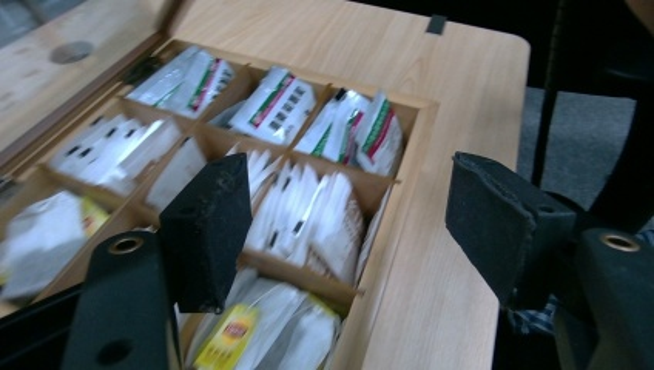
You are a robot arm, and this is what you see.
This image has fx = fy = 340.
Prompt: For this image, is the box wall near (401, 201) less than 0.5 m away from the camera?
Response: yes

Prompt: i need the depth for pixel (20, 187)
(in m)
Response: approx. 0.195 m

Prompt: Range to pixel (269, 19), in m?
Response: approx. 0.447 m

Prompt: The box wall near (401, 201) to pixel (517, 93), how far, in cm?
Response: approx. 25.9 cm

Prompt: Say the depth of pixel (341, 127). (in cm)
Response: approx. 22.9 cm

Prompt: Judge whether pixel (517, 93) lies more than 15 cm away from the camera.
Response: yes

